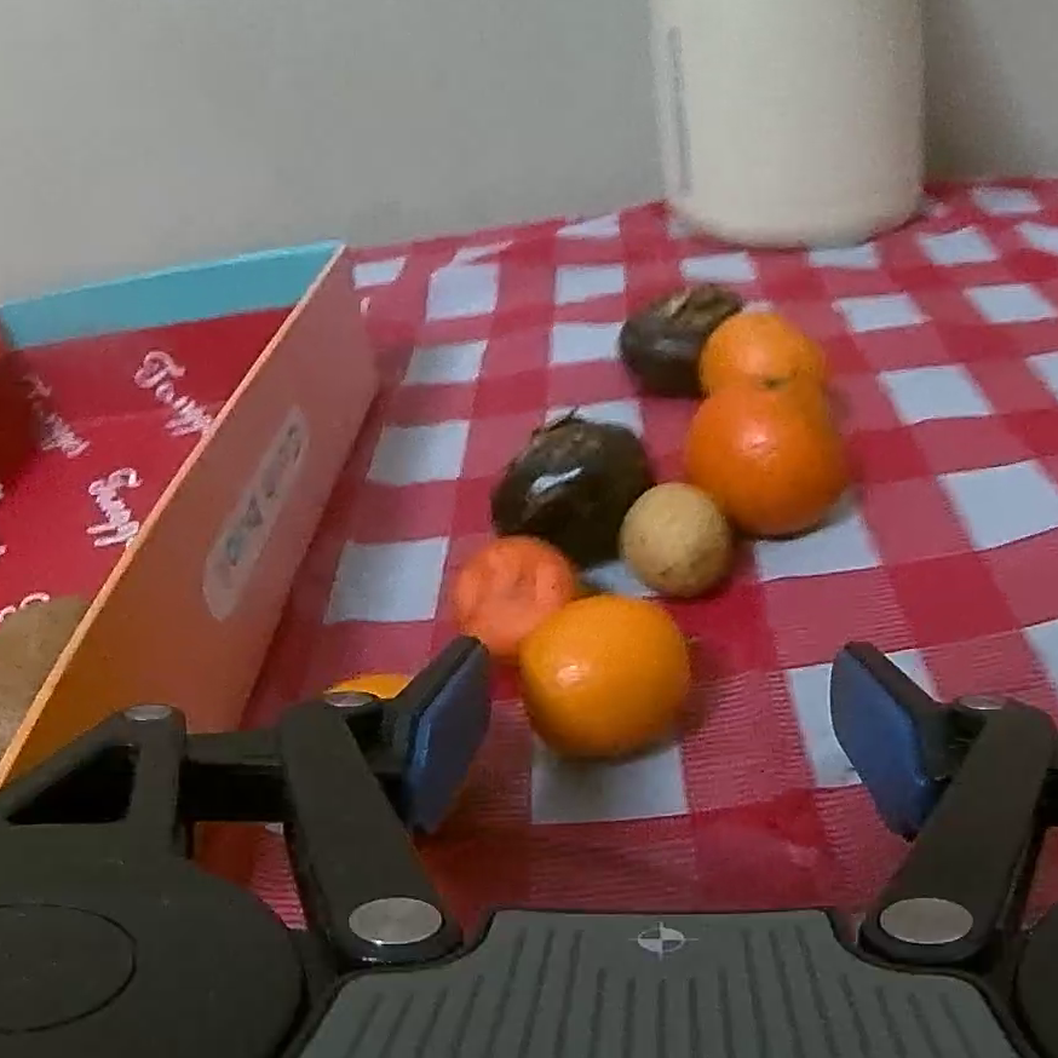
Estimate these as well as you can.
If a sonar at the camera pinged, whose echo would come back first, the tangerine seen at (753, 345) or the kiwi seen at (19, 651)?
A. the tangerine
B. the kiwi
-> B
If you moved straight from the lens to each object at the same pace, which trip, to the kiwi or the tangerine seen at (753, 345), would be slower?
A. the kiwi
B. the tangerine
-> B
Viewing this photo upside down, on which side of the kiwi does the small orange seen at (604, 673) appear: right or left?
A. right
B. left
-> B
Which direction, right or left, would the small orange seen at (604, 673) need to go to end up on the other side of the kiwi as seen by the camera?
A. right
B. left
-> B
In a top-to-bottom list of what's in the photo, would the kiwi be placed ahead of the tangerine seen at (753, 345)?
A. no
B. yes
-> A
